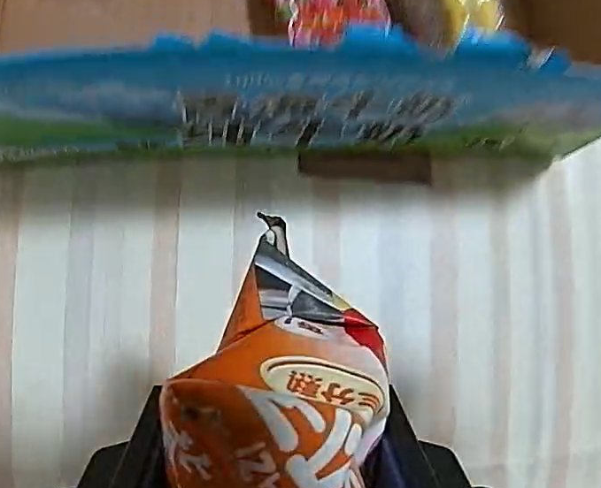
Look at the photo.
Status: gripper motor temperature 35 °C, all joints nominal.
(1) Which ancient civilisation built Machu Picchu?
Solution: The Inca
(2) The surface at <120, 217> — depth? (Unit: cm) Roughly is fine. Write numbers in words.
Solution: Twenty-five centimetres.
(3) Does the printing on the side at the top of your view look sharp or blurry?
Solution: Blurry
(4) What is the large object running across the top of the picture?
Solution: An open cardboard box
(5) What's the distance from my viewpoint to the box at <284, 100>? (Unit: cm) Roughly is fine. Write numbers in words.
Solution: Twenty centimetres.
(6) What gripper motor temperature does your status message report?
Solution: The gripper motor temperature is 35 °C.
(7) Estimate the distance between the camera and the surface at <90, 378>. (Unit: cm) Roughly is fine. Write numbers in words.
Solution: Twenty-three centimetres.
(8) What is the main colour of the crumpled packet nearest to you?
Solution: Orange
